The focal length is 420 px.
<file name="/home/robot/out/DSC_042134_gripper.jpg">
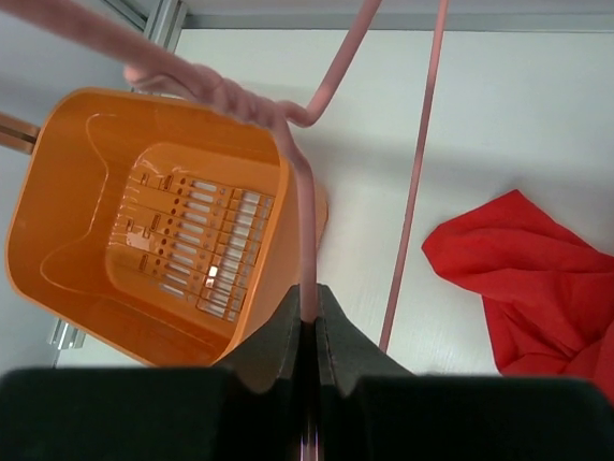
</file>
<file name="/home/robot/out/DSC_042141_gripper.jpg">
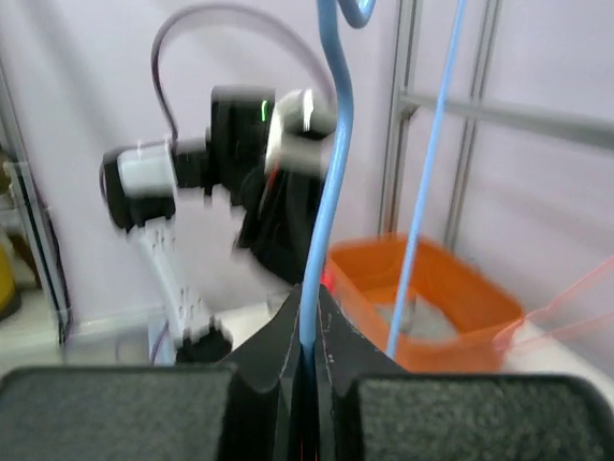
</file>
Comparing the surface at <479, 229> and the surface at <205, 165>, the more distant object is the surface at <479, 229>.
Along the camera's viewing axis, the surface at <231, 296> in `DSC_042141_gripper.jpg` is 1033 mm out.
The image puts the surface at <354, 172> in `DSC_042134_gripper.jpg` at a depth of 545 mm.
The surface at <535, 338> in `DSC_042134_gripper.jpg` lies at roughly 409 mm from the camera.
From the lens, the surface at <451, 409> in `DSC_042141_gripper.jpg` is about 31 mm away.
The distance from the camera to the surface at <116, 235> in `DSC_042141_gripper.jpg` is 883 mm.
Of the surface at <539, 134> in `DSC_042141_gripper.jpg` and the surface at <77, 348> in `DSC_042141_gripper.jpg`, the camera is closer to the surface at <539, 134> in `DSC_042141_gripper.jpg`.
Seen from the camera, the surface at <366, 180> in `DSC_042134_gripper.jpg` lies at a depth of 536 mm.
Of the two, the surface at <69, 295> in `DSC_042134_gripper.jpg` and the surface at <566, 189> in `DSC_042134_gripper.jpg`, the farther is the surface at <69, 295> in `DSC_042134_gripper.jpg`.
